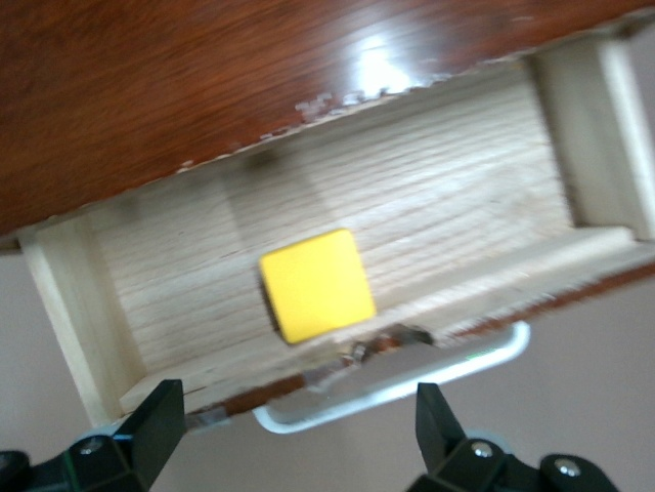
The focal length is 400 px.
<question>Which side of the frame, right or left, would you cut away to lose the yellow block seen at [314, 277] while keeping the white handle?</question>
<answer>Left</answer>
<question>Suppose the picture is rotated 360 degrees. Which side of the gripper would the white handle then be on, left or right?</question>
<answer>Right</answer>
